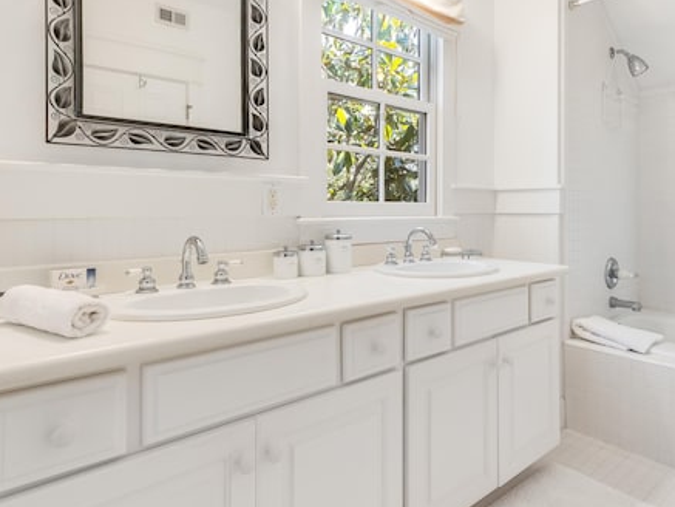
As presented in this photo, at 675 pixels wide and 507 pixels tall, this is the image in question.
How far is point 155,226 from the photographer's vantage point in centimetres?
143

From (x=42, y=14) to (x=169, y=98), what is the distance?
0.34 metres

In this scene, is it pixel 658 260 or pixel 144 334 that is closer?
pixel 144 334

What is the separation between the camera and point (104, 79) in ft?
4.36

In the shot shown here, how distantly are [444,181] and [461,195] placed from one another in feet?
0.48

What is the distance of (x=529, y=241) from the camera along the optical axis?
2291 millimetres

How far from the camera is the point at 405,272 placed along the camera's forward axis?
1.63 m

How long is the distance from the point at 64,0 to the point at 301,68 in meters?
0.72

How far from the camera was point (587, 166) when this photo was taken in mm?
2365

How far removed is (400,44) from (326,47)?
0.43 m

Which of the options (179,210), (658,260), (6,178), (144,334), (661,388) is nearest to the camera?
(144,334)

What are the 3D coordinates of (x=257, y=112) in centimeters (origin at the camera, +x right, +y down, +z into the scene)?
(-26, -47, 159)

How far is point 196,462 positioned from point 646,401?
1.95 meters

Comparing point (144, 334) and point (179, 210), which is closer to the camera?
point (144, 334)

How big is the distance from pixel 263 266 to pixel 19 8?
93 cm

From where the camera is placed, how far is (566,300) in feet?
7.39

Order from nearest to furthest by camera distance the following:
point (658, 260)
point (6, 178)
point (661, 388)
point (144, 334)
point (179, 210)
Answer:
point (144, 334) → point (6, 178) → point (179, 210) → point (661, 388) → point (658, 260)

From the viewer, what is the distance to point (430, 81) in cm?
218

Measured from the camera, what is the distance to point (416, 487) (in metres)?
1.32

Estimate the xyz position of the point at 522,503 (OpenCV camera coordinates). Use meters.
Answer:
(0.69, 0.93, 1.69)

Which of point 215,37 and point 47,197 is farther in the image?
point 215,37

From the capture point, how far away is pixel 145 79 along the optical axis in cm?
140

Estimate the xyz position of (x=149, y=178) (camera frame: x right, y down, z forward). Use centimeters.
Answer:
(-53, -21, 139)
